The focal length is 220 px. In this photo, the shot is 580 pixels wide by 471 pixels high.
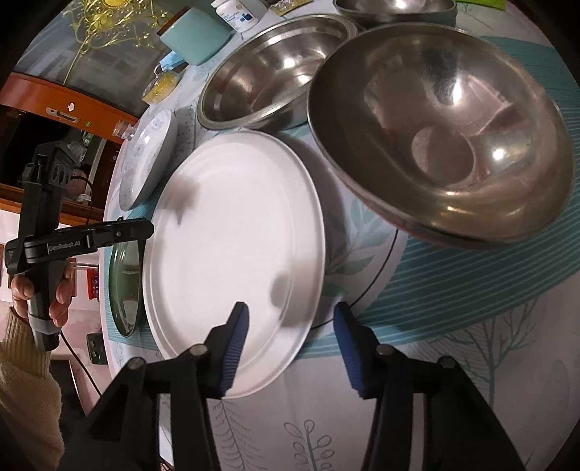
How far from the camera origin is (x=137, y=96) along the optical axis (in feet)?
1.357

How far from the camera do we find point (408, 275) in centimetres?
10.9

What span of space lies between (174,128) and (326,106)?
0.841 ft

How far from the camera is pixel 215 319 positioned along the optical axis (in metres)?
0.169

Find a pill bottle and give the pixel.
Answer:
(239, 14)

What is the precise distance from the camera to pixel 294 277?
5.21 inches

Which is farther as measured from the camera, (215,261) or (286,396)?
(215,261)

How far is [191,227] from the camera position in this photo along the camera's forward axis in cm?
20.1

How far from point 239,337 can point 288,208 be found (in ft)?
0.291

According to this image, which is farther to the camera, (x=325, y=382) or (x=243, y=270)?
(x=243, y=270)

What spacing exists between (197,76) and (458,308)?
49.5 centimetres

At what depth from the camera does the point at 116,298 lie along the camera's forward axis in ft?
0.959

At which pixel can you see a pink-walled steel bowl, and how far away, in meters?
[441,137], 0.083 meters

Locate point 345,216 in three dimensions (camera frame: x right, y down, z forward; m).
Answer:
(0.033, -0.020, 0.132)

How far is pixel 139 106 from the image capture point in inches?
17.64

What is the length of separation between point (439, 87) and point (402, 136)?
0.036 meters

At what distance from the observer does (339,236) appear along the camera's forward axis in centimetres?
13.2

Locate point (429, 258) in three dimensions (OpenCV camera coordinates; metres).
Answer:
(0.075, 0.005, 0.104)

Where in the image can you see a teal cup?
(198, 36)
